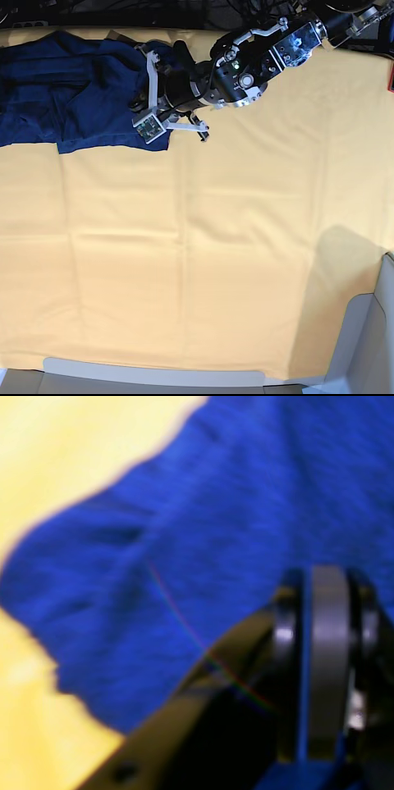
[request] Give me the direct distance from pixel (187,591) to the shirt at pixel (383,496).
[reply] I get 7.3 cm.
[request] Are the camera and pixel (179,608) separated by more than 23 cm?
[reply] Nope
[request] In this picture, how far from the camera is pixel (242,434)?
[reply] I'd say 15.1 cm.
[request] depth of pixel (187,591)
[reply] 13.8 cm, roughly.
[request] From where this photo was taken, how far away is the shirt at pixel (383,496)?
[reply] 14.4 cm, roughly.
